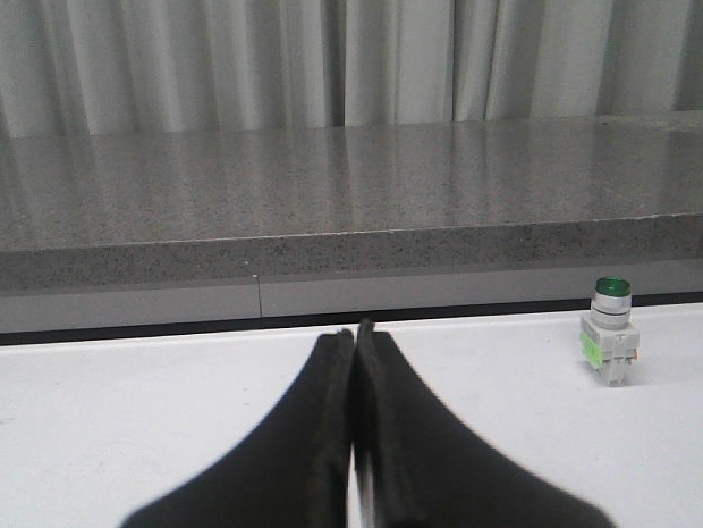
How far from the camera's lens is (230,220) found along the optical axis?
56.2cm

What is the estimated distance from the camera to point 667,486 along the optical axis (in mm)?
347

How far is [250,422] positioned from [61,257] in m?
0.240

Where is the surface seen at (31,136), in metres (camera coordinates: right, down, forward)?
(-0.618, -0.246, 1.074)

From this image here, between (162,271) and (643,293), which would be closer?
(162,271)

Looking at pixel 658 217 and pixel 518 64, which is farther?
pixel 518 64

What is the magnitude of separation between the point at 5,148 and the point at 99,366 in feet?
2.288

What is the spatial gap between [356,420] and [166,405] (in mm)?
376

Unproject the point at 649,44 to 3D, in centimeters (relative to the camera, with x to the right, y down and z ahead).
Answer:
(59.0, -43.4, 109.4)

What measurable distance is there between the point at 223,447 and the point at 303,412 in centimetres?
33.9

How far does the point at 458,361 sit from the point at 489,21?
763 millimetres

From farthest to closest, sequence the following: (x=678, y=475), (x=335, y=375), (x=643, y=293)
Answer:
1. (x=643, y=293)
2. (x=678, y=475)
3. (x=335, y=375)

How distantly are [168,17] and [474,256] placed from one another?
757mm

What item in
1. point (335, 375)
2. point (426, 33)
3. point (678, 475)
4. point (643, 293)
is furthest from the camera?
point (426, 33)

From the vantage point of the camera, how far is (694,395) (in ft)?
1.374

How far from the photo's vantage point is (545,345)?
0.496 meters

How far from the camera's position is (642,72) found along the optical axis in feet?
3.662

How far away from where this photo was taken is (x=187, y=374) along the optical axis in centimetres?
48.5

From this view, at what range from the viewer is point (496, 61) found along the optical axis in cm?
104.0

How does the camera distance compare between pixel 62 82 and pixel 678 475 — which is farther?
pixel 62 82

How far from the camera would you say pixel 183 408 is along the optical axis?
44.2cm

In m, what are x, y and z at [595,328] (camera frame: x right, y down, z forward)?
(0.189, 0.050, 0.434)

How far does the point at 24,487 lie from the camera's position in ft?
1.223
